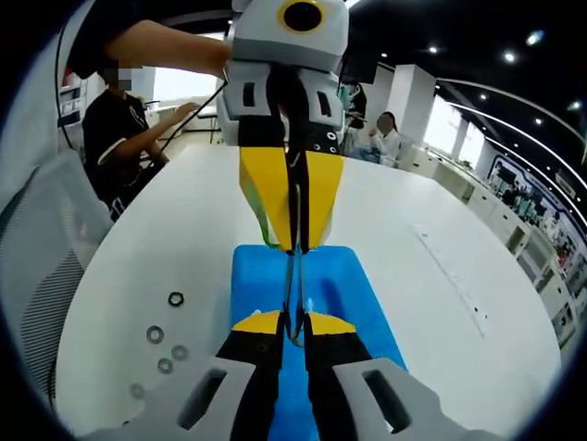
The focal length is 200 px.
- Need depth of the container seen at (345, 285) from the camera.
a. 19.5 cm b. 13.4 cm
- a. 19.5 cm
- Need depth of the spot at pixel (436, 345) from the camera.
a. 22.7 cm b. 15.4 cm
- b. 15.4 cm
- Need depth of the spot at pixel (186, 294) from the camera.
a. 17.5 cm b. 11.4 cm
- a. 17.5 cm
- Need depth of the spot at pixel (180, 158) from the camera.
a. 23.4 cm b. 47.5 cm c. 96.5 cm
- b. 47.5 cm
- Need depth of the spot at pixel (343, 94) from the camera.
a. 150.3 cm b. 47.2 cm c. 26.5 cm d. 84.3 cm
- a. 150.3 cm
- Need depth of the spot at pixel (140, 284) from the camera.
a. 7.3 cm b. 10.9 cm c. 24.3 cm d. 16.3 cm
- d. 16.3 cm
